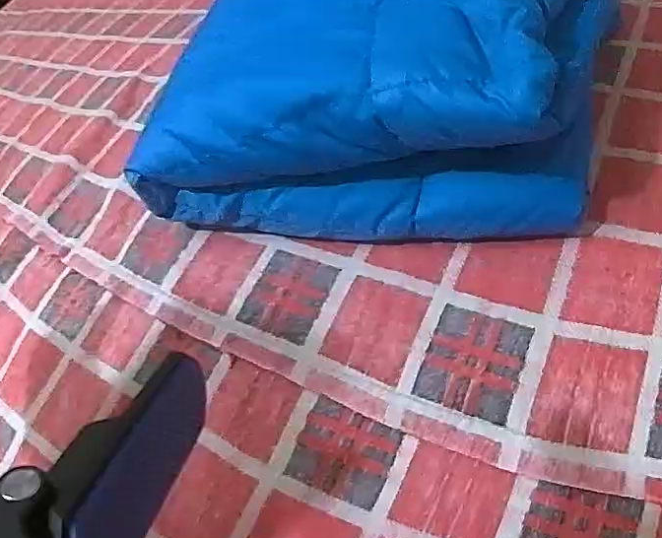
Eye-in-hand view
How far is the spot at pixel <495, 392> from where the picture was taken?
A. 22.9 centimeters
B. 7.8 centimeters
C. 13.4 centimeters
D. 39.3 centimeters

A

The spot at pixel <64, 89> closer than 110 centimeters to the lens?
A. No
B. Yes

B

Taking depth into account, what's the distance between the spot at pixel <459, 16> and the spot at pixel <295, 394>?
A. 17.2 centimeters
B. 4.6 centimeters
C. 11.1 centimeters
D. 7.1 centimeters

A

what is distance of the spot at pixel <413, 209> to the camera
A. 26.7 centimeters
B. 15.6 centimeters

A

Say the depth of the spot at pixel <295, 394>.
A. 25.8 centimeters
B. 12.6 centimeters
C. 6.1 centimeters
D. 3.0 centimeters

A

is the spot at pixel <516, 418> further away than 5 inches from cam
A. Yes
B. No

A

